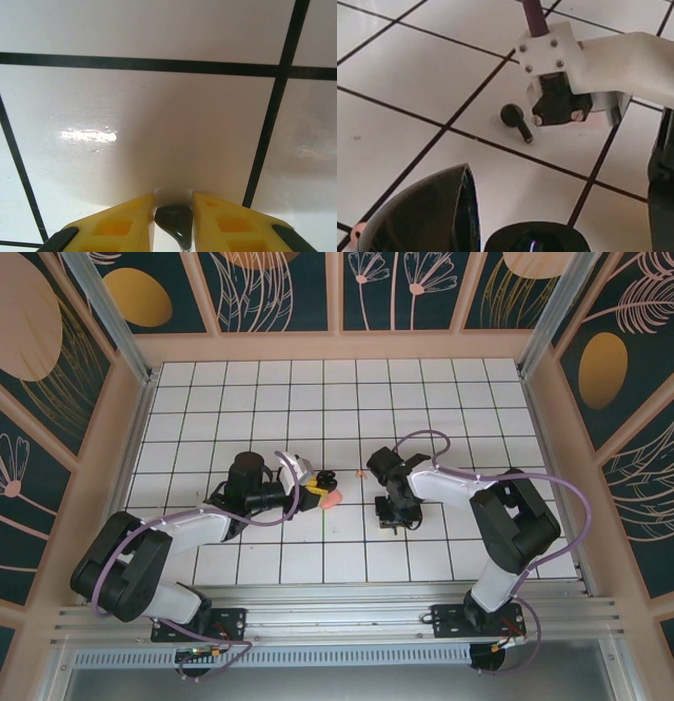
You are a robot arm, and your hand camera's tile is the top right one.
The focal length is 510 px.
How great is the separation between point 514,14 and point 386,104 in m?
0.172

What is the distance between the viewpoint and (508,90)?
37.7cm

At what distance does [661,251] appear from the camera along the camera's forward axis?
0.230 meters

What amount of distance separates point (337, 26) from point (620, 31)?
0.794ft

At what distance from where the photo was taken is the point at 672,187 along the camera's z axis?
21.4 centimetres

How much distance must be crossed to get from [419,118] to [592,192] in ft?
0.405

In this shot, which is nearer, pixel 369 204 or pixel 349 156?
pixel 369 204

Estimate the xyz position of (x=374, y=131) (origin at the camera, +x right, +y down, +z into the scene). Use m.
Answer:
(-0.081, 0.004, 0.325)

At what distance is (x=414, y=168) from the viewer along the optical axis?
0.993 ft

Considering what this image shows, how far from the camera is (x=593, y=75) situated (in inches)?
8.41

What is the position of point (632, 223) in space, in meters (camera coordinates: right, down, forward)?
(0.073, 0.056, 0.285)

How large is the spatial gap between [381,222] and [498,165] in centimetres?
23.8

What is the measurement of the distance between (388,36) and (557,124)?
0.768ft

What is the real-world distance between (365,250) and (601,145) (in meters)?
0.280

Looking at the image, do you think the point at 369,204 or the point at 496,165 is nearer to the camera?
the point at 369,204

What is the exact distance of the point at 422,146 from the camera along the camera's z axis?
319 millimetres

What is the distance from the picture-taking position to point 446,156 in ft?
1.029

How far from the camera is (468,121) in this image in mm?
342

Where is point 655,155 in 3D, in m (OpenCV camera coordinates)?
(0.063, 0.012, 0.209)

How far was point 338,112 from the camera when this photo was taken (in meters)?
0.336
